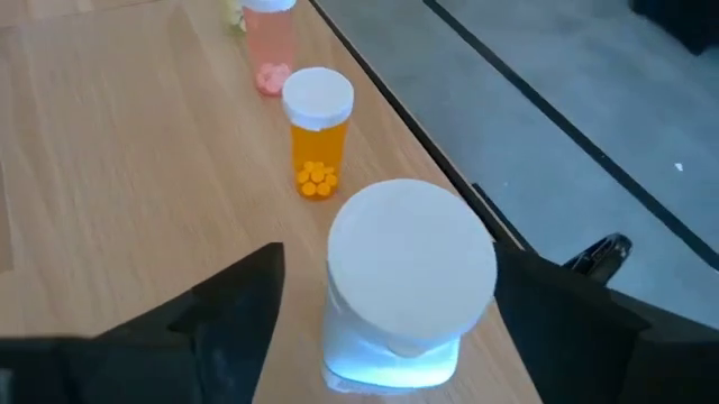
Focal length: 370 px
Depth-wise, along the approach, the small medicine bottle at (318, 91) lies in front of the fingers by 4.0 centimetres.
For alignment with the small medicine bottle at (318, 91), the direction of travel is left.
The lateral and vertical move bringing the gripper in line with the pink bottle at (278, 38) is 5.1 centimetres to the left and 6.8 centimetres up.
